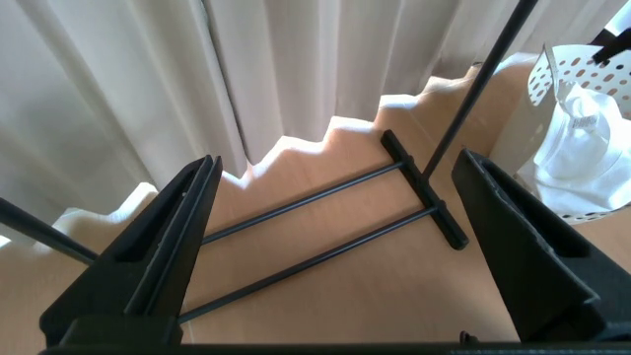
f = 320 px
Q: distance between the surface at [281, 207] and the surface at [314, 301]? about 0.267 m
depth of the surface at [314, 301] about 0.790 m
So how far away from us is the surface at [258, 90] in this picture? about 0.767 m
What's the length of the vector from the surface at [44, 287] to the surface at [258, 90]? about 0.745 m
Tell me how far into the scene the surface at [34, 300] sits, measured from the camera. about 0.806 m
